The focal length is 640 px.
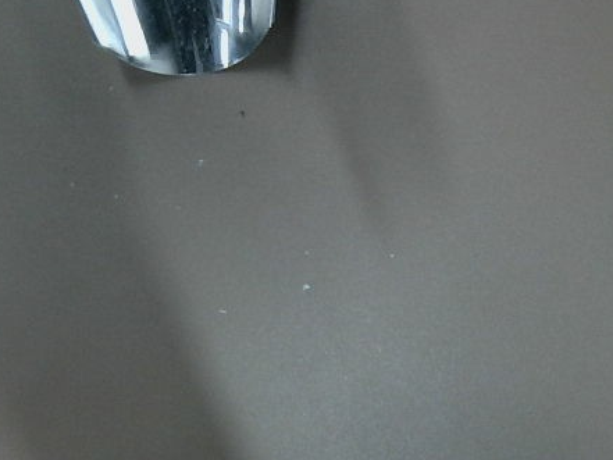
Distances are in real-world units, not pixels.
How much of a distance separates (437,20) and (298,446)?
0.20 m

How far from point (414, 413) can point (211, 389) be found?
0.304 feet

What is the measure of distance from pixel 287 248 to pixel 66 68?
12.0 centimetres

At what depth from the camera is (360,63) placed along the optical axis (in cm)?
27.1

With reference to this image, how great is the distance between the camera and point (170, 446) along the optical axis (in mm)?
294

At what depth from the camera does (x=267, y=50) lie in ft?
0.88

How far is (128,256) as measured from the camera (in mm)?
280

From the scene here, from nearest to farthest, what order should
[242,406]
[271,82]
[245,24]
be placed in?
1. [245,24]
2. [271,82]
3. [242,406]

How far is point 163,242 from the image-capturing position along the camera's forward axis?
280 mm

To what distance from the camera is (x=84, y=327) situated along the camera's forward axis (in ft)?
0.93

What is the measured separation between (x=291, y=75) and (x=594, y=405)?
0.20 metres

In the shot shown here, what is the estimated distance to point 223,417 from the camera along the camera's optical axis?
292mm

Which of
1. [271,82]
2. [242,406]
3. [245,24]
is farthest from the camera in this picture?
[242,406]

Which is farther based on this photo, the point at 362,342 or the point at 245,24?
the point at 362,342

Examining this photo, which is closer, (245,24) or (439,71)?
(245,24)

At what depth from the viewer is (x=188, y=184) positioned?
0.28 metres

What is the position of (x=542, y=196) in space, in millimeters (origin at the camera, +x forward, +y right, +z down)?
(281, 103, -15)

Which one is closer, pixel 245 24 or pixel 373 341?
pixel 245 24

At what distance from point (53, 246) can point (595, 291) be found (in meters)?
0.24

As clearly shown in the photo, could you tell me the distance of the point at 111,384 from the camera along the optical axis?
11.36 inches

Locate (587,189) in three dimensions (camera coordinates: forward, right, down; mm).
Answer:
(281, 122, -18)

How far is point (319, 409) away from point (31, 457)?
13.4 cm

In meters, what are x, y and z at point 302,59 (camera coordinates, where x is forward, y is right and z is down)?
(0.270, -0.002, -0.072)
